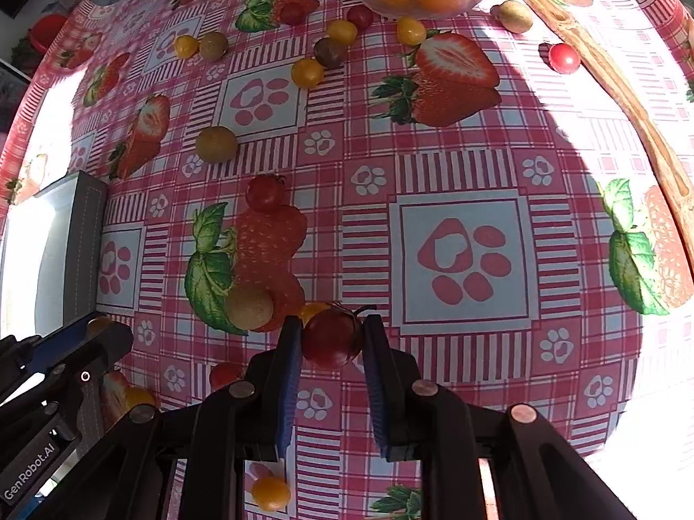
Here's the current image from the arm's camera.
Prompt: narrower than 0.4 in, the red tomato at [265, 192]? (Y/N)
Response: N

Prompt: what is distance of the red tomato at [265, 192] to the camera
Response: 18.2 cm

